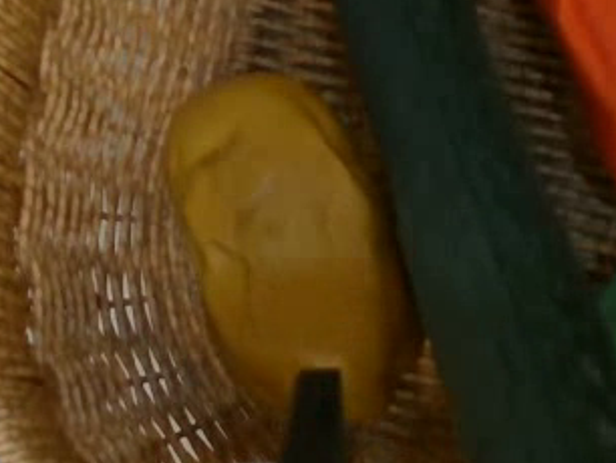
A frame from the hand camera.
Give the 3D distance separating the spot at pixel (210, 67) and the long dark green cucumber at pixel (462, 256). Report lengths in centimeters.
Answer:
Somewhere around 13.9 cm.
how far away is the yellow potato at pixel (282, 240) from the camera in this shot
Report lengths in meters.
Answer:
Depth: 0.296 m.
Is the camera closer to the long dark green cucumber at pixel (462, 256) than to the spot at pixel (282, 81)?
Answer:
yes
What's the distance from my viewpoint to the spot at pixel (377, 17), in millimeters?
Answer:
About 287 mm from the camera.
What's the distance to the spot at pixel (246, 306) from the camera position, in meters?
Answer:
Its depth is about 0.296 m.
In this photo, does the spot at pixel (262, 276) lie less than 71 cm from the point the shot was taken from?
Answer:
yes
